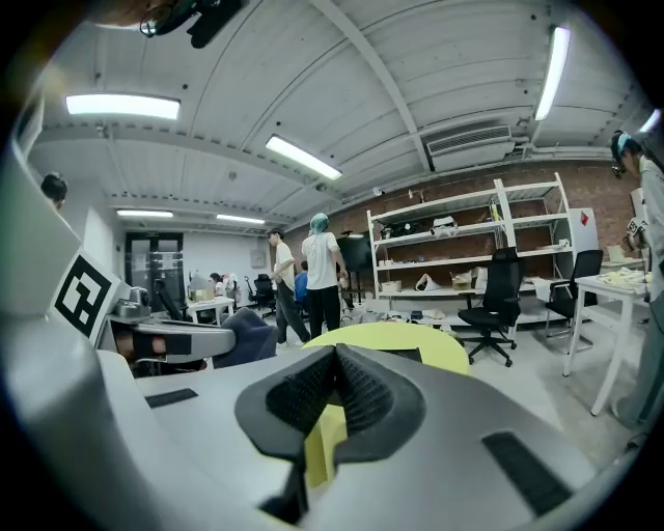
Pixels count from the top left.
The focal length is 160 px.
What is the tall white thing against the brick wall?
A shelving unit
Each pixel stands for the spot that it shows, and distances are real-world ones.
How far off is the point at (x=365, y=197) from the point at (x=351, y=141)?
141 cm.
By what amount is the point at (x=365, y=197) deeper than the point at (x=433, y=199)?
77 cm.
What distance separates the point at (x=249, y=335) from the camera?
16 cm.
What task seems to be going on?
Possibly gripping something yellow
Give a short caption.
A gripper's dark jaws are in front of a round yellow-green surface in a busy workshop with people and shelves.
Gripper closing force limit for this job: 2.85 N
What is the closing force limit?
2.85 N
